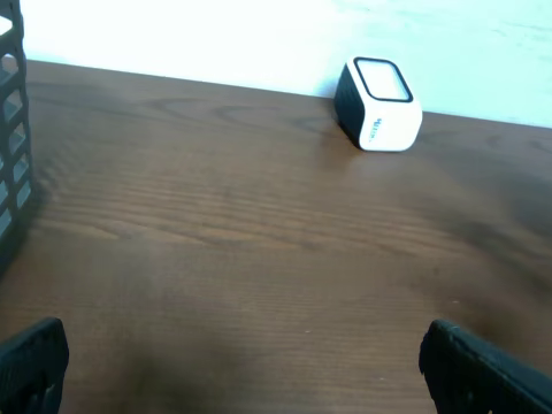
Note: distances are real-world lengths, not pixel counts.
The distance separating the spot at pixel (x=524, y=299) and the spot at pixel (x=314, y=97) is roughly 41.3 centimeters.
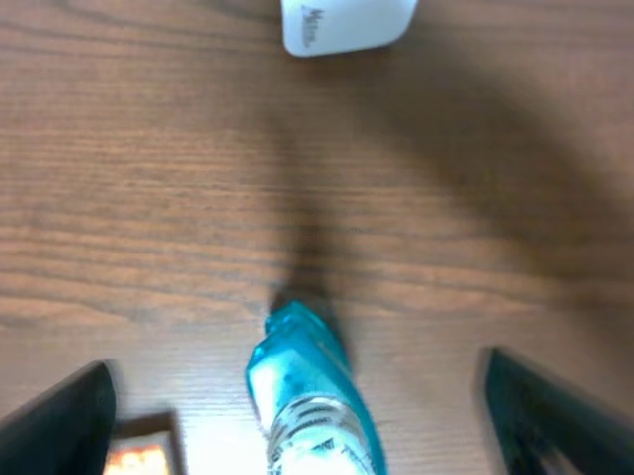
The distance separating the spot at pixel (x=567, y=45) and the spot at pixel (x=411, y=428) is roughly 30.2 centimeters.
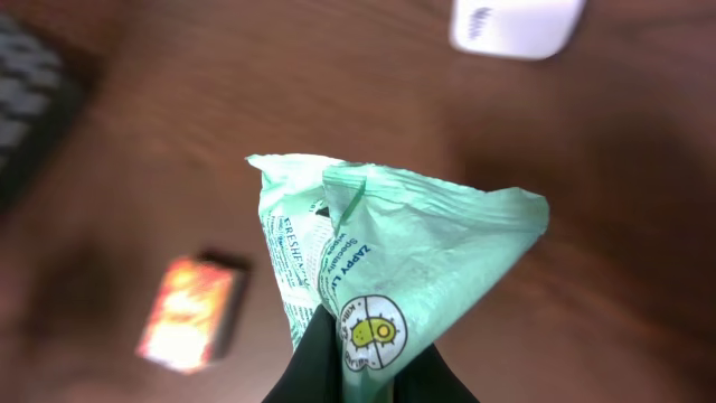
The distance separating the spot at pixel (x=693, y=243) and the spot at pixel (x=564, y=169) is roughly 9.6 centimeters.
